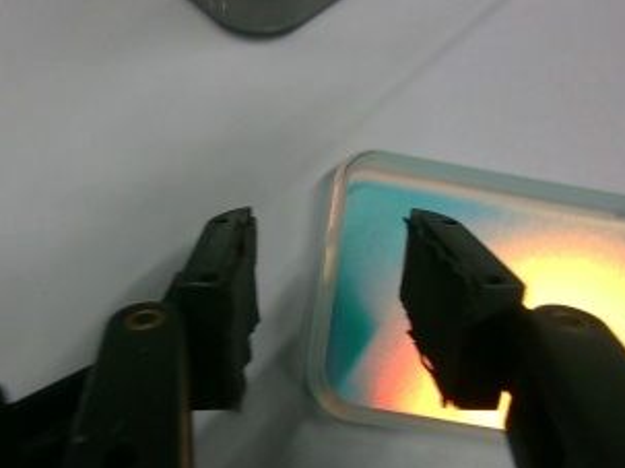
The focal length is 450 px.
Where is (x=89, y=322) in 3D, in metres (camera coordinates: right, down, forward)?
(-0.059, 0.023, 0.115)

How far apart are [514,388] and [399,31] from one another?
0.434 feet

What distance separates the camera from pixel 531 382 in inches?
2.58

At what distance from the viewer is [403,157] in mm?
144

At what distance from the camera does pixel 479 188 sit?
0.467 feet

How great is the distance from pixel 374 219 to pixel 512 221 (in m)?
0.043

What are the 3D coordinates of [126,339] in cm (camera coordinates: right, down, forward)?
(-2.7, 1.6, 6.5)

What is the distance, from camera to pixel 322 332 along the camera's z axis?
0.121 meters

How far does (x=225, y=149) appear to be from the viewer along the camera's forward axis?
0.138 meters

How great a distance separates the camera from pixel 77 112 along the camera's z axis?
0.449ft

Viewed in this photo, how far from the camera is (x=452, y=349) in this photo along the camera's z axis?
0.079 m

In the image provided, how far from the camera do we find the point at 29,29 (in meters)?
0.146

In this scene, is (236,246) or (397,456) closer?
(236,246)

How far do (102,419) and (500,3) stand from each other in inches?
7.47

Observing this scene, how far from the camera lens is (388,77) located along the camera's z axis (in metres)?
0.154

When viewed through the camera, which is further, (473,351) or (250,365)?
(250,365)

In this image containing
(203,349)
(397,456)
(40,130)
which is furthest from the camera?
(40,130)

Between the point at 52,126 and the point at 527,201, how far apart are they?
0.490ft

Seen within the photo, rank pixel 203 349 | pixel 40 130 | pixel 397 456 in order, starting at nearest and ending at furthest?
1. pixel 203 349
2. pixel 397 456
3. pixel 40 130

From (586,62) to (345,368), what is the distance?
0.142 m

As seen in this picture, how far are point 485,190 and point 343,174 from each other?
4.5 cm

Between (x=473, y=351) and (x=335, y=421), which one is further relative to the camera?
(x=335, y=421)

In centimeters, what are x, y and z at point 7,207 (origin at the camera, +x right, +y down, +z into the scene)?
(-8.8, -0.8, 12.4)
